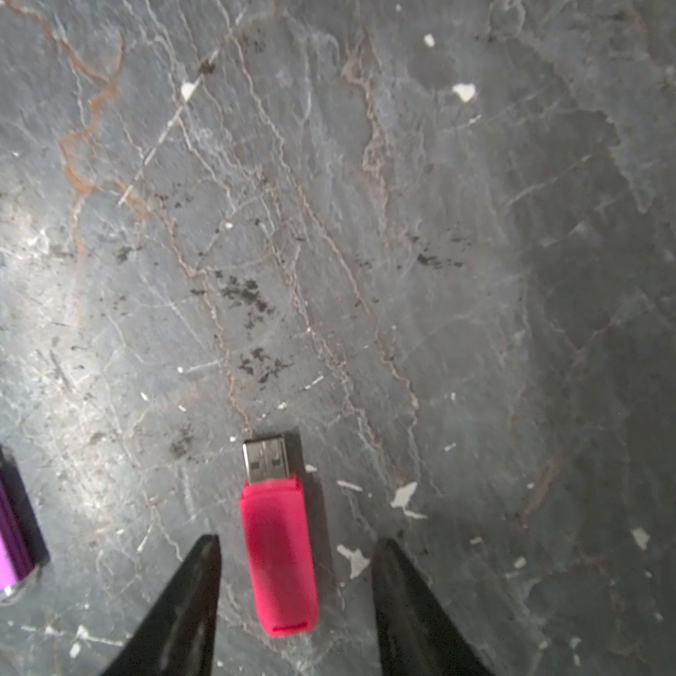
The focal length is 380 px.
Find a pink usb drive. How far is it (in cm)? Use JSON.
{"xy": [270, 503], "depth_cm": 10.7}
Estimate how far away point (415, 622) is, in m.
0.069
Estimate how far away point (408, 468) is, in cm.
11.7
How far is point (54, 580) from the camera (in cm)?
11.9
